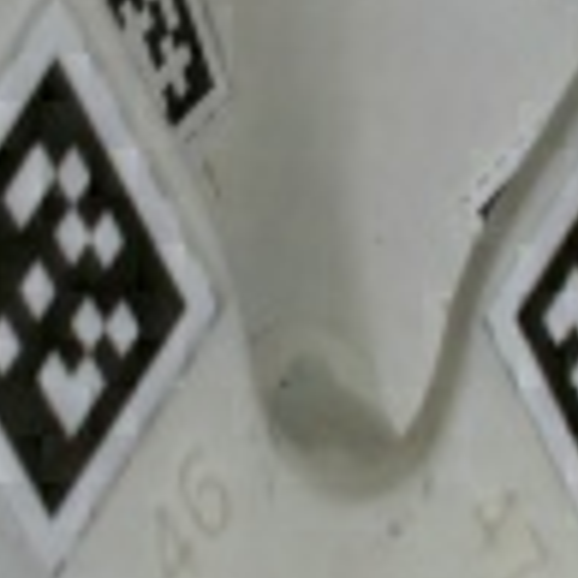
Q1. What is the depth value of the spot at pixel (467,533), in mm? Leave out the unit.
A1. 106

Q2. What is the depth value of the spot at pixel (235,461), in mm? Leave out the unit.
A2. 106

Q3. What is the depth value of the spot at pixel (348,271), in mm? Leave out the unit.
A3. 214

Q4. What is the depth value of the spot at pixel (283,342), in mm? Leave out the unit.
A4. 213

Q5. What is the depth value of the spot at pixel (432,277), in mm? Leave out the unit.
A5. 214

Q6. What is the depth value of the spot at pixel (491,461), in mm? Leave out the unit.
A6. 106

